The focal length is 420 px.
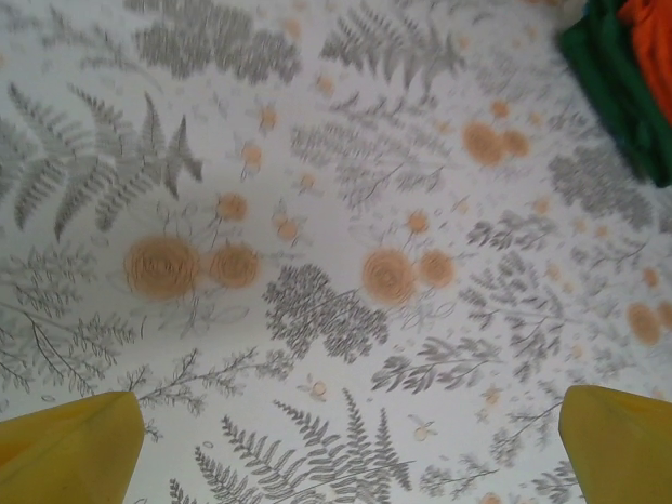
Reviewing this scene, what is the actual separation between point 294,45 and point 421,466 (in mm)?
323

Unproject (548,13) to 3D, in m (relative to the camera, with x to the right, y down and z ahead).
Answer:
(0.259, -0.292, 0.507)

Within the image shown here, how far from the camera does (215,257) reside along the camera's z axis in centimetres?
25.8

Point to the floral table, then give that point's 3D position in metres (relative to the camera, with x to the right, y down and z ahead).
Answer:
[318, 210], at (-0.012, -0.029, 0.295)

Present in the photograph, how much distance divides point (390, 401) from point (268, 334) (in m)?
0.09

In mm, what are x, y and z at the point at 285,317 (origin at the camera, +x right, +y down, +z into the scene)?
(-31, 40, 260)

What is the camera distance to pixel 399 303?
29.2 cm

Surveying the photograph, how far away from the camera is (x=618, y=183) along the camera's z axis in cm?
43.7

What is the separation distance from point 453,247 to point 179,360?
212 millimetres

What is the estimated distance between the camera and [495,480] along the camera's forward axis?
0.27 metres

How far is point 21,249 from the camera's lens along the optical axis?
0.22 m

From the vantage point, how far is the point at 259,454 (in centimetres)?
22.8

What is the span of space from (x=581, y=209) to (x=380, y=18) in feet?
0.86

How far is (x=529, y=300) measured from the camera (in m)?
0.34

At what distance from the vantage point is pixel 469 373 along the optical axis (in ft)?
0.96

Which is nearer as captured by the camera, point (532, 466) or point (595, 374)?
point (532, 466)

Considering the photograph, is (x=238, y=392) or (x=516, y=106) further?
(x=516, y=106)

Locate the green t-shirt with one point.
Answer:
[626, 91]

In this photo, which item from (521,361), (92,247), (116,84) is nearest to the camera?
(92,247)
